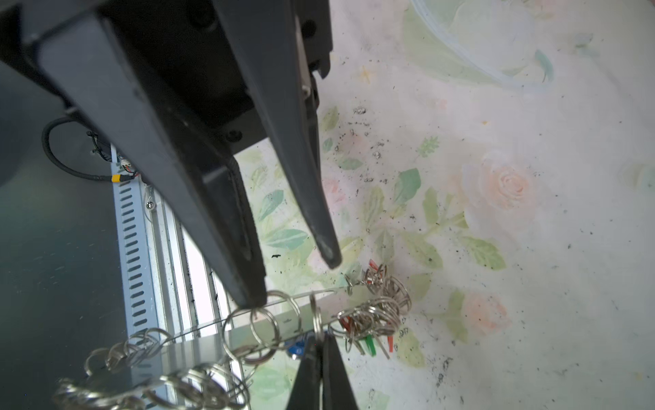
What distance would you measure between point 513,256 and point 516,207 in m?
0.057

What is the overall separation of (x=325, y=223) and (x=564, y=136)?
408 millimetres

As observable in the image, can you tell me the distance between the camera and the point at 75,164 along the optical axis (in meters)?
0.349

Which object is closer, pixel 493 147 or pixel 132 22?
pixel 132 22

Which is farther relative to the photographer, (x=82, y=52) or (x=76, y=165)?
(x=76, y=165)

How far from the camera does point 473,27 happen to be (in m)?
0.352

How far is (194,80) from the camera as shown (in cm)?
8.2

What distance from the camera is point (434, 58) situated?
344 mm

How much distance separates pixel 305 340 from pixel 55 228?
1.459 feet

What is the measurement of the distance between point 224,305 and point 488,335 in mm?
306

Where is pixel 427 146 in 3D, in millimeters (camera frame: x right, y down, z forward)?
(145, -89, 311)

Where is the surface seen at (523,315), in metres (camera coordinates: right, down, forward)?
(0.225, 0.101, 0.254)

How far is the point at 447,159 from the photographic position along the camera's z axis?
11.98 inches

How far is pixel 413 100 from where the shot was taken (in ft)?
1.081

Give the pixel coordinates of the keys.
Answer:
[369, 343]

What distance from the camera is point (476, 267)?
0.883 ft

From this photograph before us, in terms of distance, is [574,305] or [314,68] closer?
[314,68]

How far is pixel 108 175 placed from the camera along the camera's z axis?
34.0 centimetres
